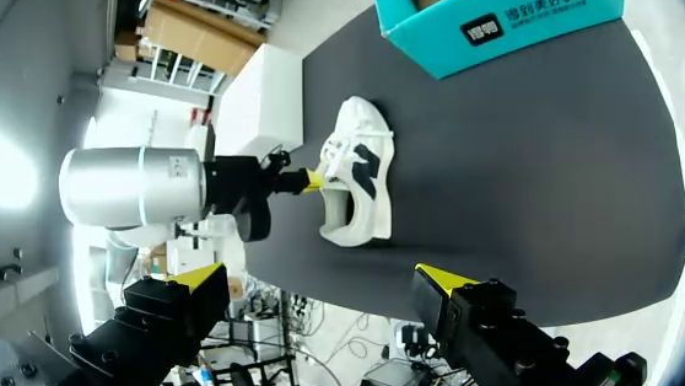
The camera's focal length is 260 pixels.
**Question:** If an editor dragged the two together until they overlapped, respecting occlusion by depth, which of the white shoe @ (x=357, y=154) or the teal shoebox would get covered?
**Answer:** The white shoe

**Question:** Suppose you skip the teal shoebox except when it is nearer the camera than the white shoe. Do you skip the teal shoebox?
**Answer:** No

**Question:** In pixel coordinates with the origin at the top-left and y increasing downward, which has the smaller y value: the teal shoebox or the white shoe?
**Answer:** The teal shoebox

